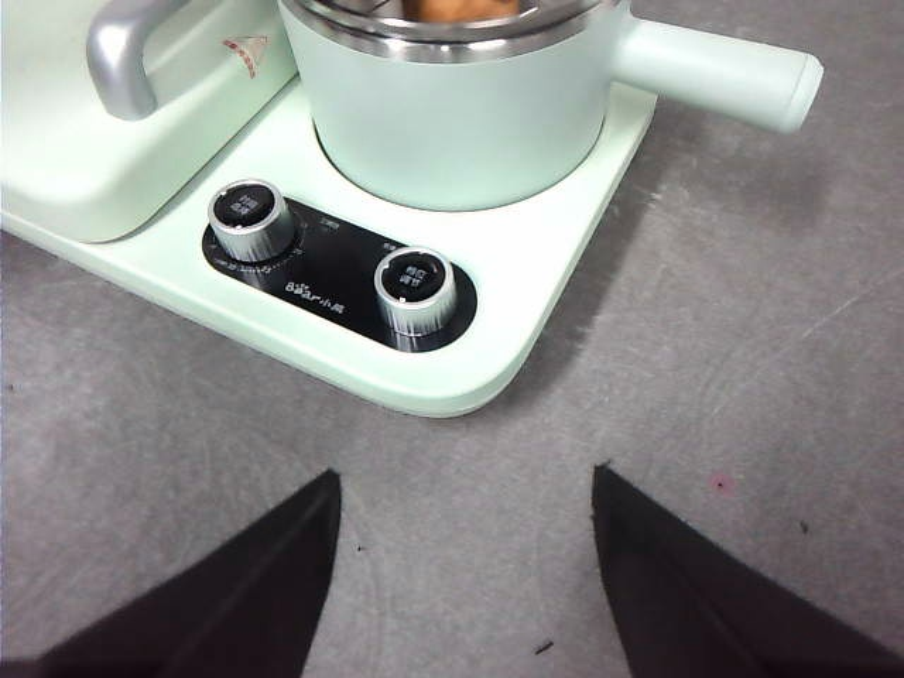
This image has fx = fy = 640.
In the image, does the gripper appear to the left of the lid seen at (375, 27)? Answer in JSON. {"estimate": false}
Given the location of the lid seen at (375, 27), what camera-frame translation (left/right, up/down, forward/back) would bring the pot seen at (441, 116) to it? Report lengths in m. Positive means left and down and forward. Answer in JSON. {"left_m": 0.024, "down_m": -0.025, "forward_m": -0.022}
